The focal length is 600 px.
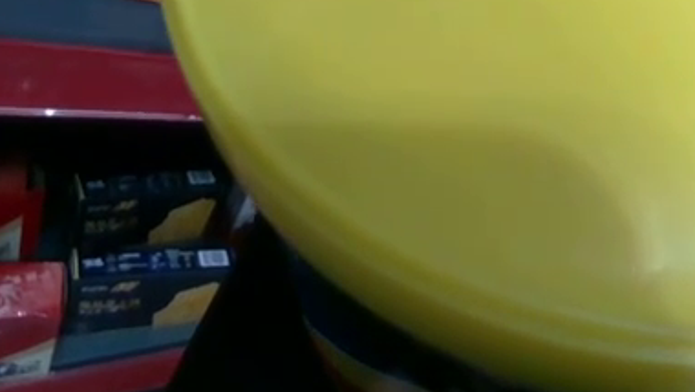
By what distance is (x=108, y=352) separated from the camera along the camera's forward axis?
0.67m

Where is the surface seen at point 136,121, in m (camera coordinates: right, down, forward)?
(-0.122, -0.044, 0.362)

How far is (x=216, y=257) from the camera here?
67.9 centimetres

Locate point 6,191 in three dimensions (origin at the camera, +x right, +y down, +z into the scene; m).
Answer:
(-0.325, -0.006, 0.608)

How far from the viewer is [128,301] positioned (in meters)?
0.66

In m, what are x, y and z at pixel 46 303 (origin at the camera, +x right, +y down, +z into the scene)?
(-0.261, 0.092, 0.558)

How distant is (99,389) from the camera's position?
0.67 m

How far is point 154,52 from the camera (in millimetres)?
354

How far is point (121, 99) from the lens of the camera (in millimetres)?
349

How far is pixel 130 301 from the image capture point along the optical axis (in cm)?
65.7

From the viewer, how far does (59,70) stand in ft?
1.08

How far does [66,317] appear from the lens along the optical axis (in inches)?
24.53
